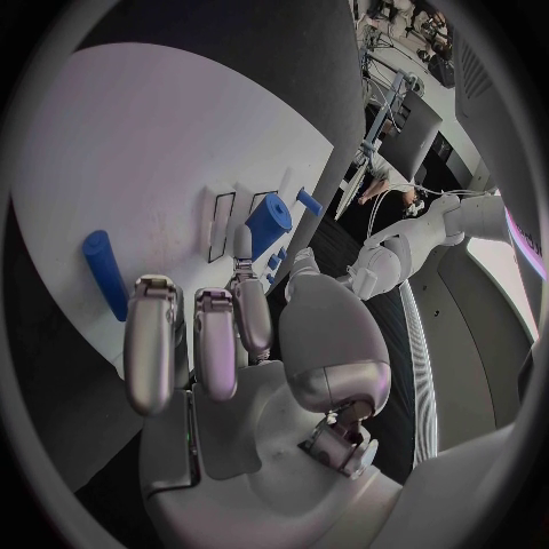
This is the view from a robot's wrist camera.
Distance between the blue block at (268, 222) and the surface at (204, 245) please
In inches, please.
approximately 2.2 inches

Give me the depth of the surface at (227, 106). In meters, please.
approximately 0.069 meters

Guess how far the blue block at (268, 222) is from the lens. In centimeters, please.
approximately 11.7 centimeters

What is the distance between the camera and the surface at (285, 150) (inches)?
approximately 5.5 inches

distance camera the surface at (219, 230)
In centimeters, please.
approximately 11.5 centimeters

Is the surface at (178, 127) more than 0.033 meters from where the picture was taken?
yes

